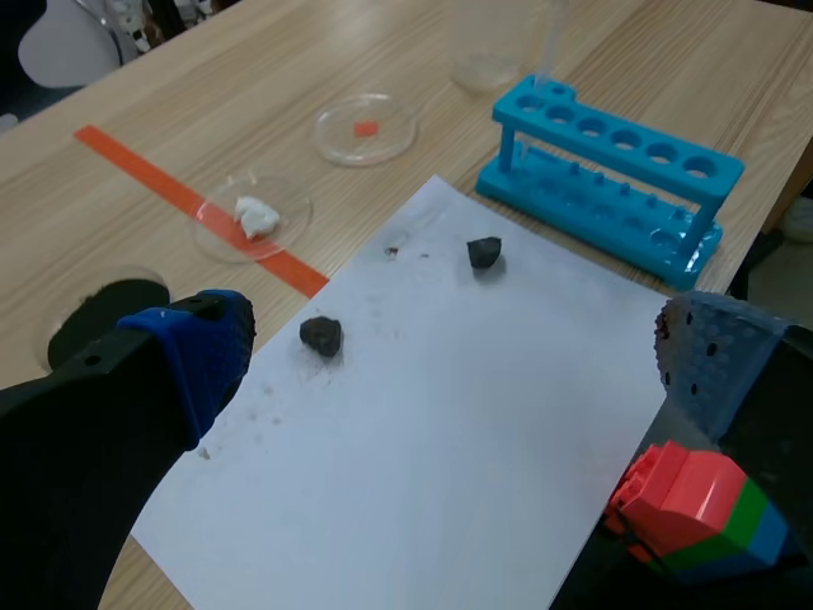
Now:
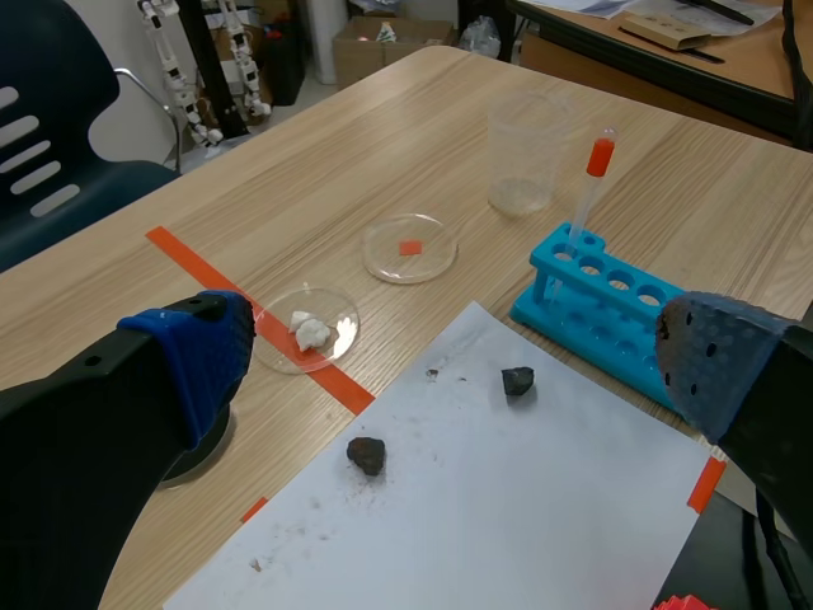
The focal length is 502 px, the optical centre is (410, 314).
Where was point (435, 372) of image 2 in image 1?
[394, 251]
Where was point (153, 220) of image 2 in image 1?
[81, 119]
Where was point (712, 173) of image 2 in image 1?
[695, 37]
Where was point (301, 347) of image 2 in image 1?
[248, 234]
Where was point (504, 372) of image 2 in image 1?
[470, 244]
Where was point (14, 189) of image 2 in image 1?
out of view
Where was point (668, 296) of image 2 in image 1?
[646, 144]
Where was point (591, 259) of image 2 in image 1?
[560, 110]
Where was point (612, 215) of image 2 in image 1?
[586, 84]
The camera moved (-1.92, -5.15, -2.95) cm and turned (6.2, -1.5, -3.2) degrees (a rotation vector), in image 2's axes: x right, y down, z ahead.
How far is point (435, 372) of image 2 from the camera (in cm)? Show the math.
Same point in image 1: (394, 251)
Lens distortion: small
Without the rotation = (394, 251) rotated by (-6.2, 1.5, 3.2) degrees = (409, 305)
Shift in y = 305 − 372 = -67 px
Pixels from centre = 305 − 314 = -9 px
Depth = (focal length × move down − pixels from centre × move ahead) / shift = (502 × (-5.15) − (-9) × (-2.95)) / (-67) = (-2585.3 − 26.55) / (-67) = -2611.85 / (-67) = 39.0 cm
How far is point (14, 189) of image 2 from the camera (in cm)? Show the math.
Same point in image 1: out of view, so can't triangulate
Estimated depth ≈ 100.8 cm
